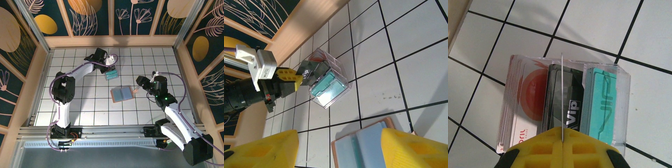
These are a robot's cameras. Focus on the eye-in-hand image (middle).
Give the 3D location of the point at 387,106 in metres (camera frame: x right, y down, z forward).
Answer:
(0.099, 0.040, 0.265)

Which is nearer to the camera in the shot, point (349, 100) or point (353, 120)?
point (353, 120)

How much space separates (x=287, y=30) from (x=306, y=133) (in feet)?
1.512

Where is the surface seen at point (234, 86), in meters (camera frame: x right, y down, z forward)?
(-0.202, 0.002, 0.273)

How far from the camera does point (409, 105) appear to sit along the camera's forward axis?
0.236m

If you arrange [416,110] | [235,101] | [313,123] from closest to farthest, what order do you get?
1. [416,110]
2. [235,101]
3. [313,123]

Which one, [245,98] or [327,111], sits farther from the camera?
[327,111]

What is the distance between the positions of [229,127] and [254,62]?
0.633m

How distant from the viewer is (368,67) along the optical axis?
325 mm

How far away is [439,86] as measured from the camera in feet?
0.697

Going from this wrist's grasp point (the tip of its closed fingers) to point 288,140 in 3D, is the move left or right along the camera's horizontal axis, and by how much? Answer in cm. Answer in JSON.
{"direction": "left", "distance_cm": 2.9}

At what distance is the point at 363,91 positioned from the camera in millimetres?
317

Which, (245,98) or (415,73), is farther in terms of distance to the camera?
(245,98)

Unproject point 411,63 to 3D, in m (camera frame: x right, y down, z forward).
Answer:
(0.140, -0.041, 0.254)

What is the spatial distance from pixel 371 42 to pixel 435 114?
0.209 meters

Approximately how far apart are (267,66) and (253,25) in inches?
19.06

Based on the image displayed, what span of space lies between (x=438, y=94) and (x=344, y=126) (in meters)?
0.200

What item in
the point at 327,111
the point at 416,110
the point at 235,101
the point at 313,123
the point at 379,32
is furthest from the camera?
the point at 313,123

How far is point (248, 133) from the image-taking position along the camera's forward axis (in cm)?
71.8

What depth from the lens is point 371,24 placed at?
0.361 meters

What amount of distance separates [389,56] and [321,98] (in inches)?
8.19

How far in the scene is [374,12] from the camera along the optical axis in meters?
0.366

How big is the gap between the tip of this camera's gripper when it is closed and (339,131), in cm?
25.3

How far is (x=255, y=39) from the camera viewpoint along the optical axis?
67.1 cm

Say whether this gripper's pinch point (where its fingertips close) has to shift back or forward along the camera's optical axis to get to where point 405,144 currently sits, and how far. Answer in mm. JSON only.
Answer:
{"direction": "back", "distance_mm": 26}

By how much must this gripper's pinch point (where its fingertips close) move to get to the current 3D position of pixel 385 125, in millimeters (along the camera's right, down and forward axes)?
(87, 38, 157)

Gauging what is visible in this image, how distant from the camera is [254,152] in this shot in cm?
6.8
